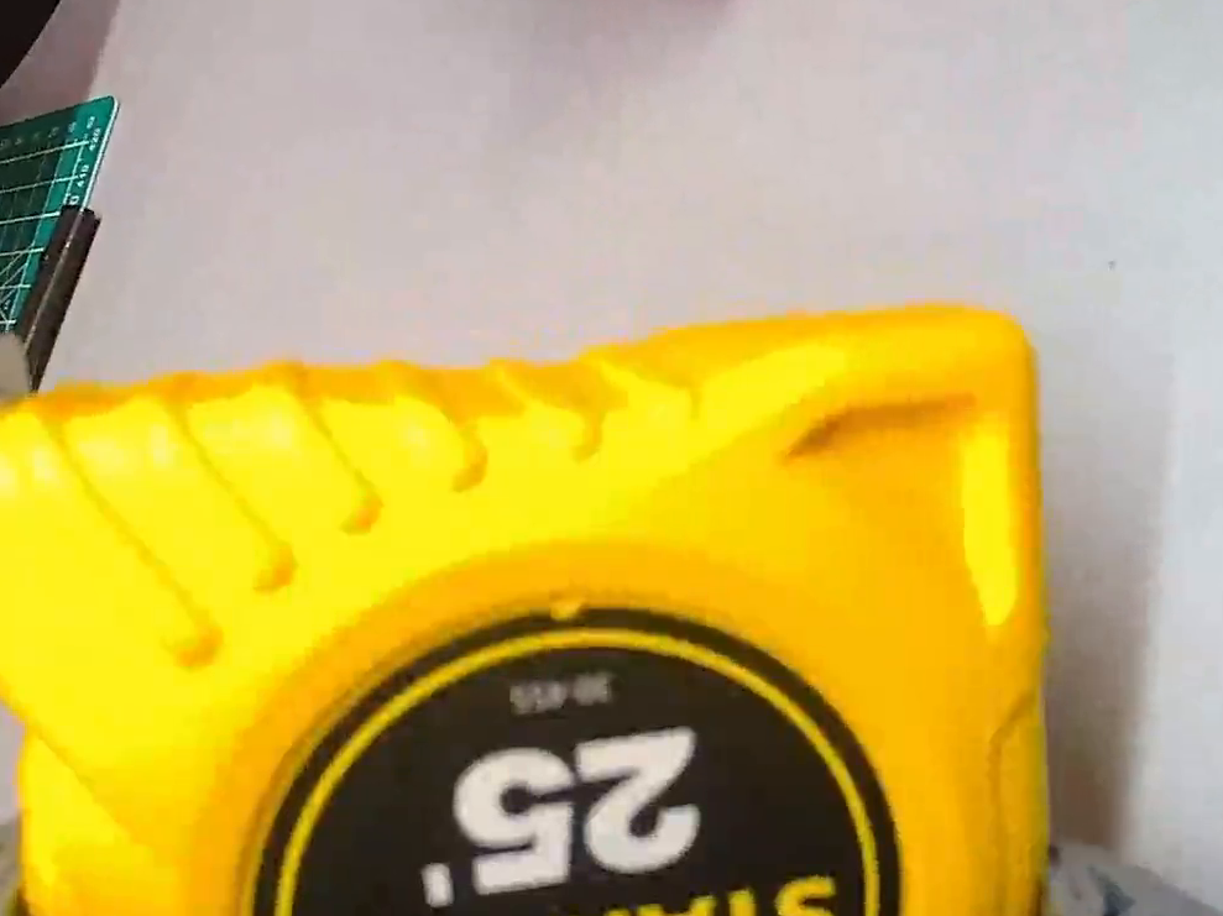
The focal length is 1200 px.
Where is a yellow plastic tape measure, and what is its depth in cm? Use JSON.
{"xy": [532, 764], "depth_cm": 7.9}
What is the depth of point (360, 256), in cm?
22.7
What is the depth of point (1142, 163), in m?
0.140
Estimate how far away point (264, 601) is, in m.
0.076
